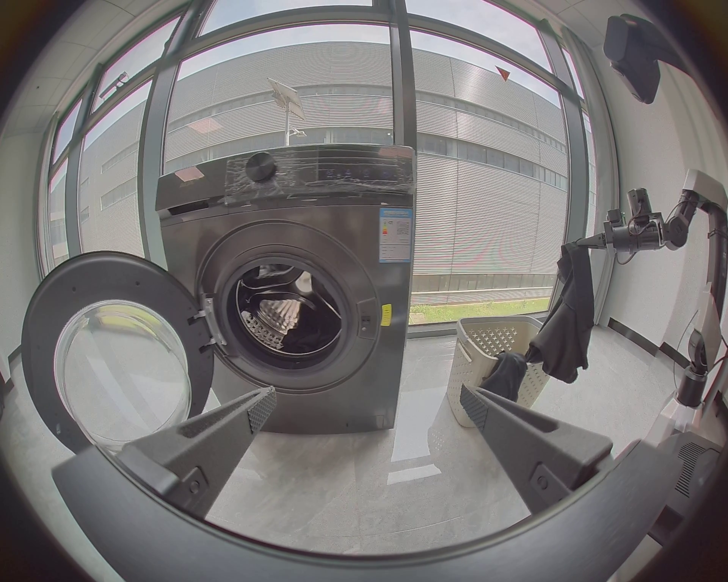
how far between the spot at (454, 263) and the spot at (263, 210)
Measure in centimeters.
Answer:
Around 107.2 cm
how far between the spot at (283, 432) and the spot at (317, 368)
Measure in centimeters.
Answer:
Around 34.9 cm
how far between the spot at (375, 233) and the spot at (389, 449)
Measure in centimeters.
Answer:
Around 67.2 cm
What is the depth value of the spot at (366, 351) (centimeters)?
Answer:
Around 48.0 cm
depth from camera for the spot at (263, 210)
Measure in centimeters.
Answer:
Around 34.4 cm
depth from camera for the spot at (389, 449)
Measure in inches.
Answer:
Around 21.5 in
